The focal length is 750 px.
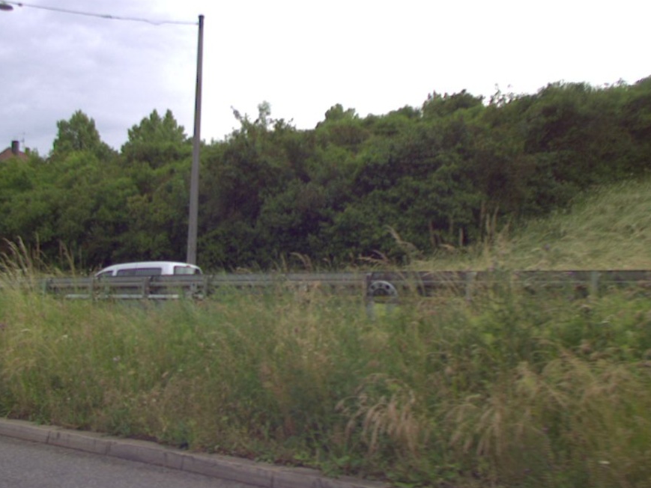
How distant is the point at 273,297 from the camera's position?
27.4 feet

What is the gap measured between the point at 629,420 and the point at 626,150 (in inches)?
1094

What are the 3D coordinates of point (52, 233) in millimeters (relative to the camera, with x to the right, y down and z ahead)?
(-13089, -504, 34825)

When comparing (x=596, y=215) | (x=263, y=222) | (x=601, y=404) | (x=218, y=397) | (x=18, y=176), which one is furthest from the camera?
(x=18, y=176)

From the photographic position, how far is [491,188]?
92.0 feet

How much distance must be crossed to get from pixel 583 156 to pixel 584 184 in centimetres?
118

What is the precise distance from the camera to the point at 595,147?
29546mm

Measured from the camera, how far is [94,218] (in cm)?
3396

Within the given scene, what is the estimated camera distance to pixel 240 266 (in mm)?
29791

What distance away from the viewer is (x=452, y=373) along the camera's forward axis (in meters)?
6.93

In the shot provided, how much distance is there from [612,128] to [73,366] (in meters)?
26.2

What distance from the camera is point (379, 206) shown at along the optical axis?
27961 mm

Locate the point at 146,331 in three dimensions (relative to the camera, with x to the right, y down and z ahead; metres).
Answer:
(-2.22, 1.05, 9.01)

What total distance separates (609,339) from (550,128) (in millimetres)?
24596

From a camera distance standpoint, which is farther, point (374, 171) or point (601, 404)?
point (374, 171)

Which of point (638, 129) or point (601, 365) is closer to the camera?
point (601, 365)

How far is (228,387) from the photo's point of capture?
23.8 feet

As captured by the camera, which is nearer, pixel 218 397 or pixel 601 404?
pixel 601 404

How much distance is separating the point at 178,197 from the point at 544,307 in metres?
25.7

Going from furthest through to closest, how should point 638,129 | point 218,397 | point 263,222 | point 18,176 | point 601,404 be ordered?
point 18,176
point 638,129
point 263,222
point 218,397
point 601,404

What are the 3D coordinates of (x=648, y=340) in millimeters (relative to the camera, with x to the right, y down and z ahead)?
(2679, 795, 6541)

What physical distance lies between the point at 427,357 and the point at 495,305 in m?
0.90

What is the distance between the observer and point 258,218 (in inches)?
1184
